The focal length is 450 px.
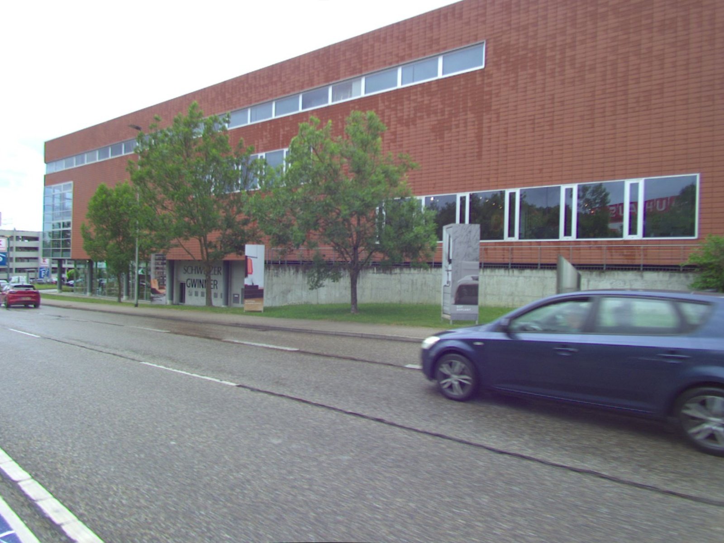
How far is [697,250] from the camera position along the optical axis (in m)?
19.2

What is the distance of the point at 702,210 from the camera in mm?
19172

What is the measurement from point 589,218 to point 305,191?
27652mm

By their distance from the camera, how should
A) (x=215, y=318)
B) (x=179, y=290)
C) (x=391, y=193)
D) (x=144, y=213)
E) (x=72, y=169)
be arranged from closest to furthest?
(x=391, y=193)
(x=215, y=318)
(x=144, y=213)
(x=179, y=290)
(x=72, y=169)

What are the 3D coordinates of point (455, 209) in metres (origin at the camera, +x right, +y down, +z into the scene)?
(4.91, -3.18, 24.40)

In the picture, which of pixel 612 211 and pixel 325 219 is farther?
pixel 612 211

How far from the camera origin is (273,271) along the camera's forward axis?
29.0m

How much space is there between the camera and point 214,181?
21.6m

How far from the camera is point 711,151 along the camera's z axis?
19.0 metres

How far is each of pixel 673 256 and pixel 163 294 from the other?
2573 centimetres

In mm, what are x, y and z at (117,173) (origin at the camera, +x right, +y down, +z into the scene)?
(-23913, -9347, 42458)

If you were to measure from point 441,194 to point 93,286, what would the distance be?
138 ft

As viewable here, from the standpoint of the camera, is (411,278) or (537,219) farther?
(537,219)

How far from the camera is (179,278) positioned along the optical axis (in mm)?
40360

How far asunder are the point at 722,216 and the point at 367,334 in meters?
15.6

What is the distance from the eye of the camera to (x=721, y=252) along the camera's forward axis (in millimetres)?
15897

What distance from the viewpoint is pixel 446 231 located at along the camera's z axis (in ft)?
49.9

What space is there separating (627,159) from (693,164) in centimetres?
227

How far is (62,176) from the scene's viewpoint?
48.9 meters

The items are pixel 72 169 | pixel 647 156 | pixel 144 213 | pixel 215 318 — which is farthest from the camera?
pixel 72 169

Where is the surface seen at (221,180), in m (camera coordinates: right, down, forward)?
(-7.44, -4.68, 23.37)

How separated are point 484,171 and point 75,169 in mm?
44608

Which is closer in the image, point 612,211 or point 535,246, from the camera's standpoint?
point 535,246
